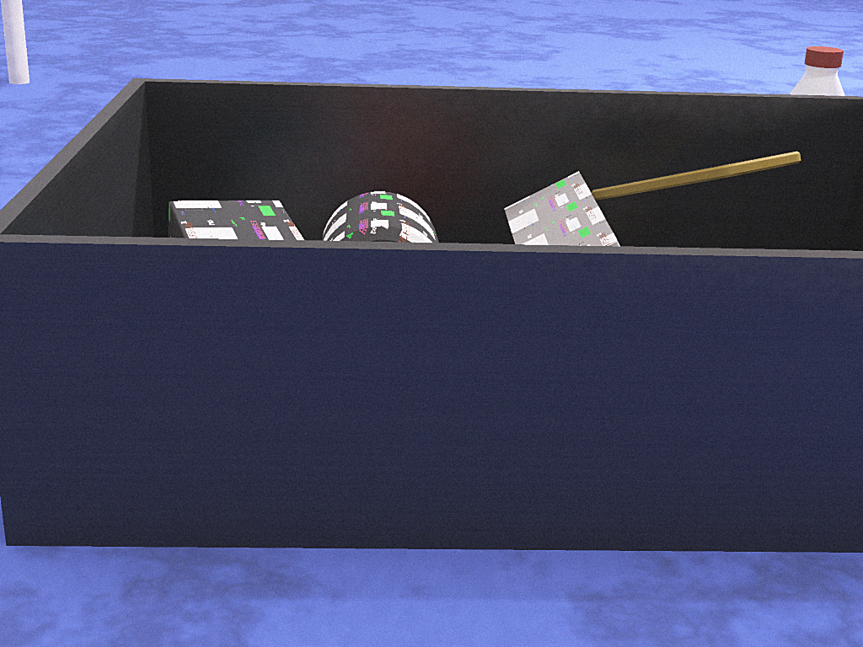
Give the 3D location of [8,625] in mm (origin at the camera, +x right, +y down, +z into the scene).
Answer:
(-202, 144, 572)

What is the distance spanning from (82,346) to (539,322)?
0.23 meters

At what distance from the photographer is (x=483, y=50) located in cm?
210.8

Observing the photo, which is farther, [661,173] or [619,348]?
[661,173]

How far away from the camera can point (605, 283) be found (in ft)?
1.93

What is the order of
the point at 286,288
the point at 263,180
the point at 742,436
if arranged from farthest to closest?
the point at 263,180 → the point at 742,436 → the point at 286,288

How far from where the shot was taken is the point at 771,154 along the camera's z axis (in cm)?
96.8

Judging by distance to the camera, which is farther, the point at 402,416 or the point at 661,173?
the point at 661,173

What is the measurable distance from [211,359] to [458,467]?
0.456 ft

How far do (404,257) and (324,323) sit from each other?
53 mm

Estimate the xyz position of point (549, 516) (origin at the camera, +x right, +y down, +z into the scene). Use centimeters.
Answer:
(6.3, 10.3, 63.9)

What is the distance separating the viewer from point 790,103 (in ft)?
3.13

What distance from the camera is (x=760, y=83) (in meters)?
1.90

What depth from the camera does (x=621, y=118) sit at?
0.95m

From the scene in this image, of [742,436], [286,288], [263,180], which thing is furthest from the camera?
[263,180]

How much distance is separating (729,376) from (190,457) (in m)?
0.28

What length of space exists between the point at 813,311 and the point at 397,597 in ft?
0.83

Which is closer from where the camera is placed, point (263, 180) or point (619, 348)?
point (619, 348)

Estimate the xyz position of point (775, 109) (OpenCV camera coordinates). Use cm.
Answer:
(27.5, -17.0, 95.4)

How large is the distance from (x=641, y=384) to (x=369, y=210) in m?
0.18

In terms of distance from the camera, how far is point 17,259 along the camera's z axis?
573 mm

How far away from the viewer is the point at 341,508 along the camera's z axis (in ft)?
2.08

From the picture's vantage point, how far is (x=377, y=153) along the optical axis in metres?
0.96
